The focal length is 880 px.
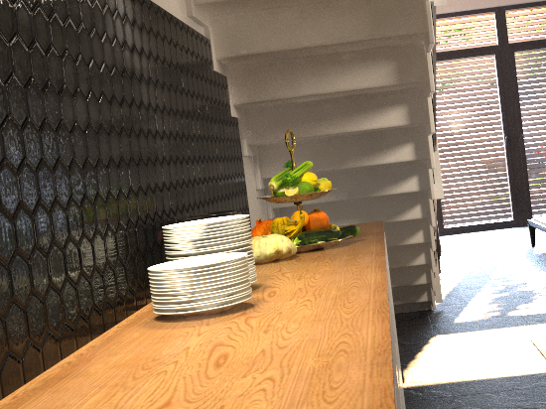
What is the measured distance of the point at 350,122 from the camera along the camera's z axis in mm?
4079

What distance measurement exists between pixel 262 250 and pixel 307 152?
5.64 feet

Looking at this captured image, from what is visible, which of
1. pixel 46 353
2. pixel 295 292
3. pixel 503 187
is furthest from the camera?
pixel 503 187

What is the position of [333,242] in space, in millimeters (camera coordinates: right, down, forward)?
(204, 130, 2980)

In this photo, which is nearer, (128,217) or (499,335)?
(128,217)

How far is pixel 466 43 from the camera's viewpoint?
11432 millimetres

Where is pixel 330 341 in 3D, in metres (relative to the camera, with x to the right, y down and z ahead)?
(0.10, 0.23, 1.47)

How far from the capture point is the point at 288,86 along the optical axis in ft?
12.5

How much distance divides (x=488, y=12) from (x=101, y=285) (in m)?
10.3

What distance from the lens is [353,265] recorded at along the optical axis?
2.45 m

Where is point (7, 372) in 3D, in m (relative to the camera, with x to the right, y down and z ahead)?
(-0.41, 0.26, 1.41)

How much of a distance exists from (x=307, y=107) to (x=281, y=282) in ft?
6.32

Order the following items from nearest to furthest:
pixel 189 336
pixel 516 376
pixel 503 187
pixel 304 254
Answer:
pixel 189 336, pixel 304 254, pixel 516 376, pixel 503 187

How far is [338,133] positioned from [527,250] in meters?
5.46

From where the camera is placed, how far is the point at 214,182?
10.7 ft

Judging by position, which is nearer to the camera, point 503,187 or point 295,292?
point 295,292

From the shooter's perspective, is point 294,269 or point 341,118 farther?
point 341,118

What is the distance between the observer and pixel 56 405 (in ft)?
4.24

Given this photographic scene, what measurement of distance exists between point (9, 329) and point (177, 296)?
54 centimetres

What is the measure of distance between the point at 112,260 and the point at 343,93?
2.12 meters

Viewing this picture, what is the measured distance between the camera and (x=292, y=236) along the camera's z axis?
296 centimetres

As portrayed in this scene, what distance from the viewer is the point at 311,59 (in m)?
3.79

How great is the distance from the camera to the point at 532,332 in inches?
206
